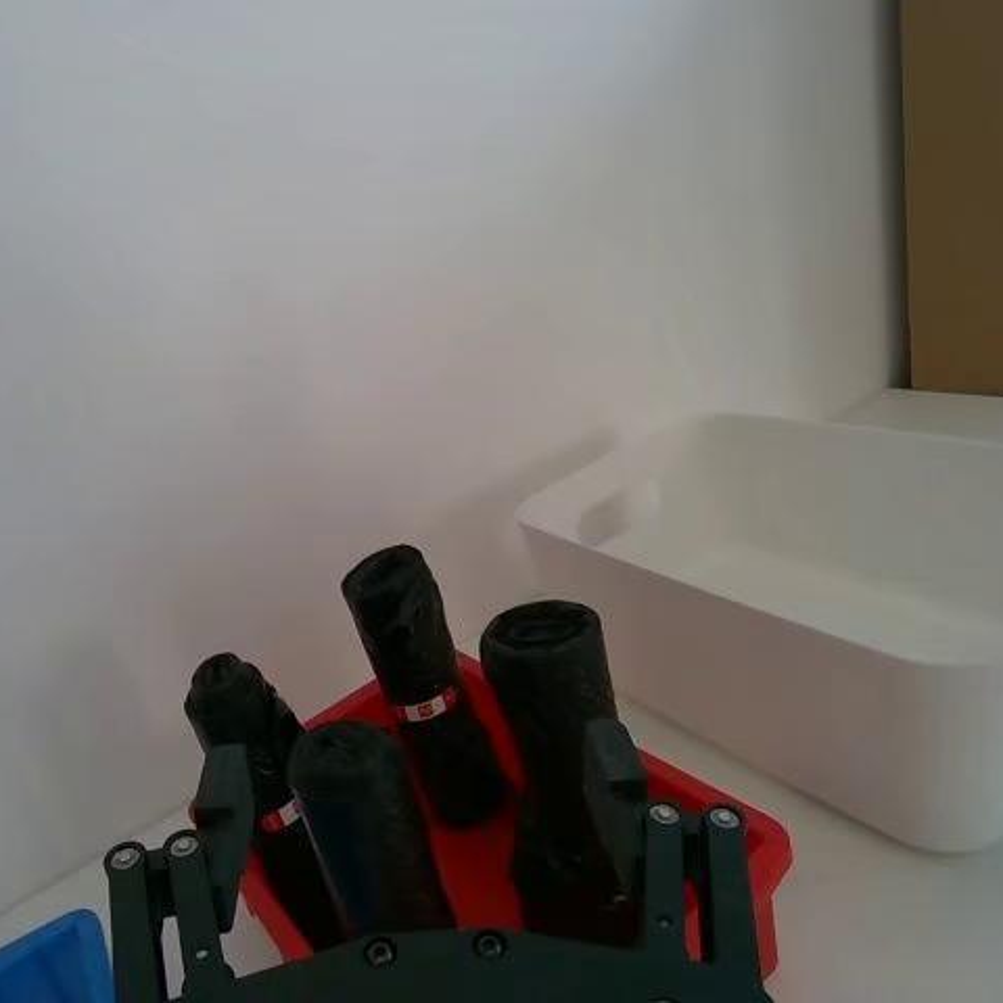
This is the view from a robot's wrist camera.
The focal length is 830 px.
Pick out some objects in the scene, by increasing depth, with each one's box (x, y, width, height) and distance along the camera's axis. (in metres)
- black cylindrical roll: [288, 721, 165, 215]; 0.275 m
- black cylindrical roll: [481, 602, 148, 340]; 0.311 m
- black cylindrical roll: [184, 654, 159, 295]; 0.353 m
- black cylindrical roll: [343, 545, 163, 280]; 0.392 m
- red plastic bin: [242, 658, 550, 318]; 0.431 m

